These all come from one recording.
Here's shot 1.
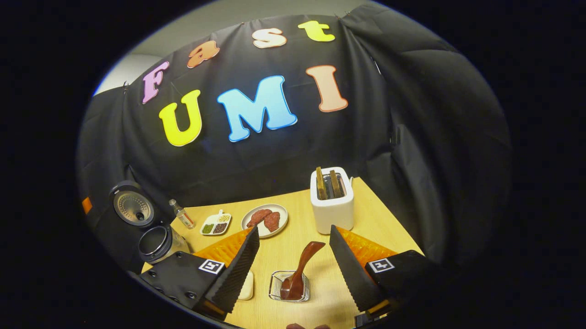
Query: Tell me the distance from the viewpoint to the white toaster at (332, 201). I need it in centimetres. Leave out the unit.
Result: 36.0
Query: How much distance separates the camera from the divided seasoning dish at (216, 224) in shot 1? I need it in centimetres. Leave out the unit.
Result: 55.5
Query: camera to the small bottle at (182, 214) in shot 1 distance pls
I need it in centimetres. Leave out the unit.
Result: 51.7
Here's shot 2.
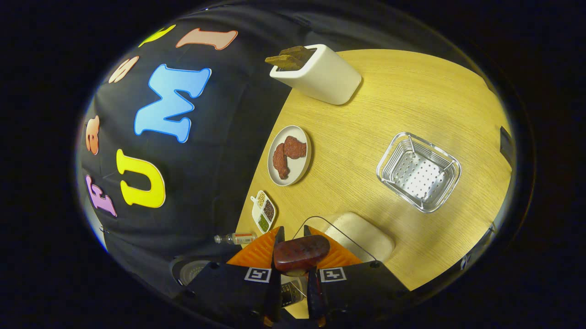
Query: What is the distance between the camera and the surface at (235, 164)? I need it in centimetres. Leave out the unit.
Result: 64.4
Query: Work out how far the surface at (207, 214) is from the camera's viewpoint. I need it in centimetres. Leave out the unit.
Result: 66.4
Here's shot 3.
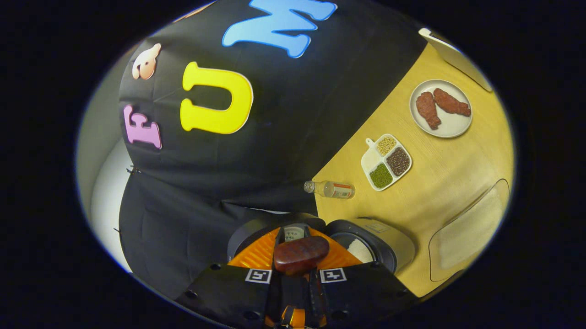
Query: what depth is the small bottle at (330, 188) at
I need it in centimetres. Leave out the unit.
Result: 45.7
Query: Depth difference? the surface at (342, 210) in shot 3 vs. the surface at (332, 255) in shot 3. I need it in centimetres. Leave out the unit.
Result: 46.4
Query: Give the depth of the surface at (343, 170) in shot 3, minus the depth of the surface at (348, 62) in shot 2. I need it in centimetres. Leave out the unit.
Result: 28.0
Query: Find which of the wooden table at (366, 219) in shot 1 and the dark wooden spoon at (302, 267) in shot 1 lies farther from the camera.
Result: wooden table
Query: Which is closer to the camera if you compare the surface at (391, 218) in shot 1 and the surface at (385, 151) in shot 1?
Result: surface at (391, 218) in shot 1
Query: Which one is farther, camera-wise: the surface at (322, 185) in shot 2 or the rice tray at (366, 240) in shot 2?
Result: surface at (322, 185) in shot 2
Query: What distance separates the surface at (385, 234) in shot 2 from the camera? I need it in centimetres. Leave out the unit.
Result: 20.4
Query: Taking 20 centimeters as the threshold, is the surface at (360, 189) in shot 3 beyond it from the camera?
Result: yes
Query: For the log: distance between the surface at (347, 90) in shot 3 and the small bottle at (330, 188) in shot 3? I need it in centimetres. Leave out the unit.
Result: 39.4
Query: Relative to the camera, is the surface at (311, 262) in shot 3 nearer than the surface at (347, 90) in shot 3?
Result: yes
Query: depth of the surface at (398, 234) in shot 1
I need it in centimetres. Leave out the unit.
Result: 31.2
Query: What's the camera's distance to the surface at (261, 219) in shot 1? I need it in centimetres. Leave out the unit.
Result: 54.5
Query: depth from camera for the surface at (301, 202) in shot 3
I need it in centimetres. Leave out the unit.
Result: 96.9
